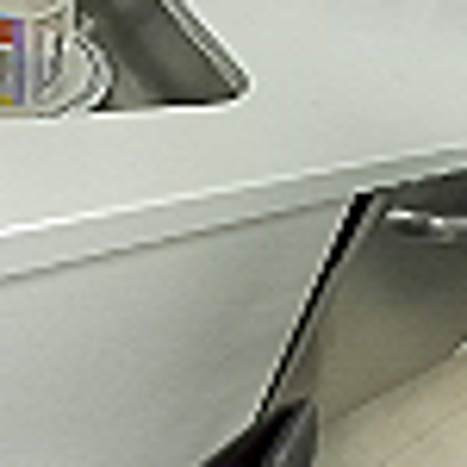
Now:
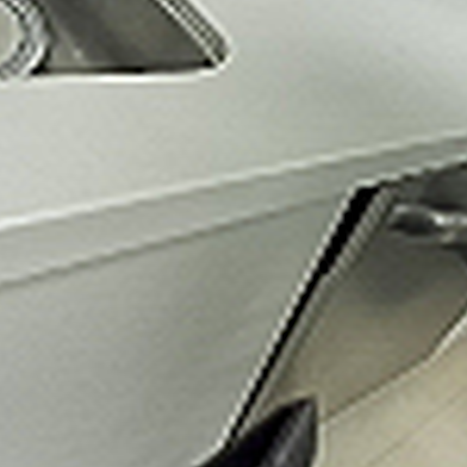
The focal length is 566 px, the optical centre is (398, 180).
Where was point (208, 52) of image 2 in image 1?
[233, 85]
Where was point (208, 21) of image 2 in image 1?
[233, 59]
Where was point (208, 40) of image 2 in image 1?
[233, 75]
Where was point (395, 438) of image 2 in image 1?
[419, 430]
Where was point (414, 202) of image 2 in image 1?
[406, 208]
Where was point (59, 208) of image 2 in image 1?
[116, 208]
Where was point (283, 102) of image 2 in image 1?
[289, 126]
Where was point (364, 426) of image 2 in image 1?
[390, 418]
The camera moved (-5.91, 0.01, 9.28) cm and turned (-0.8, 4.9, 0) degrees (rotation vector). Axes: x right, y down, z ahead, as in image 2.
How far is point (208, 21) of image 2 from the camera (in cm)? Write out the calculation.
Same point in image 1: (233, 59)
Lens distortion: small
Without the rotation = (233, 59) rotated by (0.8, -4.9, 0) degrees = (178, 47)
Parallax in x = 178 − 208 = -30 px
Pixels from centre = 178 − 398 = -220 px
Depth = (focal length × move right − pixels from centre × move ahead) ÷ parallax = (566 × (-5.91) − (-220) × 9.28) ÷ (-30) = (-3345.06 − (-2041.6)) ÷ (-30) = -1303.46 ÷ (-30) = 43.4 cm
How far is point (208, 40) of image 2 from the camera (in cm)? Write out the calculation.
Same point in image 1: (233, 75)
Lens distortion: small
Without the rotation = (233, 75) rotated by (0.8, -4.9, 0) degrees = (178, 64)
Parallax in x = 178 − 208 = -30 px
Pixels from centre = 178 − 398 = -220 px
Depth = (focal length × move right − pixels from centre × move ahead) ÷ parallax = (566 × (-5.91) − (-220) × 9.28) ÷ (-30) = (-3345.06 − (-2041.6)) ÷ (-30) = -1303.46 ÷ (-30) = 43.4 cm
